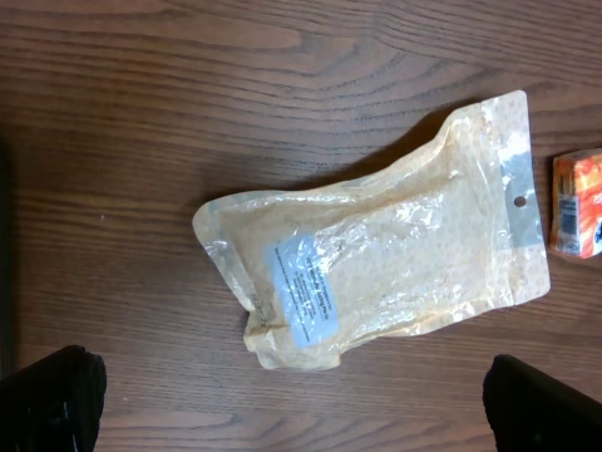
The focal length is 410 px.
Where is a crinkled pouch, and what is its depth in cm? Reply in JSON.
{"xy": [386, 252], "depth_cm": 26.8}
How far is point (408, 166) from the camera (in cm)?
26.5
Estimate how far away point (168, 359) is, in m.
0.303
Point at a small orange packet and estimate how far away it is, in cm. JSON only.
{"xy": [598, 173], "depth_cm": 28.1}
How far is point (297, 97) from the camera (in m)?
0.271
